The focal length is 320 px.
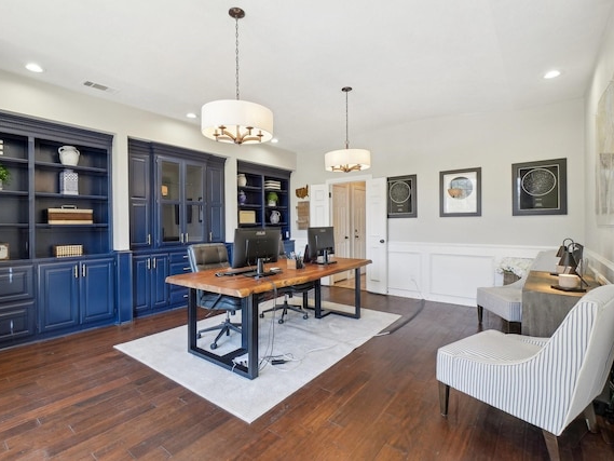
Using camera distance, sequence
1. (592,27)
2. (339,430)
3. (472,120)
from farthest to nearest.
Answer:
(472,120)
(592,27)
(339,430)

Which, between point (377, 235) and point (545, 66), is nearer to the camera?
point (545, 66)

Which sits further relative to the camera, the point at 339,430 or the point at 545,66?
the point at 545,66

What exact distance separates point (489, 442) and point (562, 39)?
3184mm

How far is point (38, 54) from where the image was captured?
2846mm

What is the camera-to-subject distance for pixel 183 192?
15.8 ft

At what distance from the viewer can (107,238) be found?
4149 mm

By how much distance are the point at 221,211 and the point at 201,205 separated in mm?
408

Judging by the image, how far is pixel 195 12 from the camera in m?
2.35

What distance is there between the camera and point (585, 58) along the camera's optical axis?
315 centimetres

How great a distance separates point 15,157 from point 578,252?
5.83 m

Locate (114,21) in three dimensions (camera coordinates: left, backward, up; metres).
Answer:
(1.48, -2.43, 1.61)

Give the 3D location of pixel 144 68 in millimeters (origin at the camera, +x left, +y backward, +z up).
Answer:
(1620, -3142, 1605)

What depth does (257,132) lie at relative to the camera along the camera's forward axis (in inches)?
114

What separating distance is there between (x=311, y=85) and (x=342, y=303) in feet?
10.1

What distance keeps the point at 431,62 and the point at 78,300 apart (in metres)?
4.59

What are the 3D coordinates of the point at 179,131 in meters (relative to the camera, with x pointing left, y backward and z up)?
(1.87, -4.66, 1.45)

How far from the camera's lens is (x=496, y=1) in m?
2.32

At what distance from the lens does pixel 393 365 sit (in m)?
2.86

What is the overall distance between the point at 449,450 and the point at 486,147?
4202 mm

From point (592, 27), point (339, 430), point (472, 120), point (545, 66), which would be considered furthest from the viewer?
point (472, 120)

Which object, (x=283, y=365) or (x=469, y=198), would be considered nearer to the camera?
(x=283, y=365)

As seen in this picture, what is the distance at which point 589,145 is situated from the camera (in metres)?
3.59
